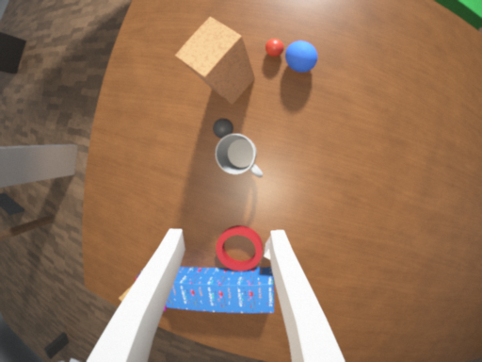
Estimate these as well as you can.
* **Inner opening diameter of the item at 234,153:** 6.8 centimeters
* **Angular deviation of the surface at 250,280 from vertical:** 2°
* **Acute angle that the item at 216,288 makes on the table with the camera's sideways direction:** 6°
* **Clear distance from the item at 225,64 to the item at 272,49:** 5.8 centimeters
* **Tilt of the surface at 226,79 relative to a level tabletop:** 90°
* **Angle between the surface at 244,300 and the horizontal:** 0°
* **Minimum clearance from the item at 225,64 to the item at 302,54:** 7.2 centimeters
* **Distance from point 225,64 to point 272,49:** 17.7 centimeters
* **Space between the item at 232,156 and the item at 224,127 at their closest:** 0.8 centimeters
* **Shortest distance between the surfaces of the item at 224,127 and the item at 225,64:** 3.4 centimeters
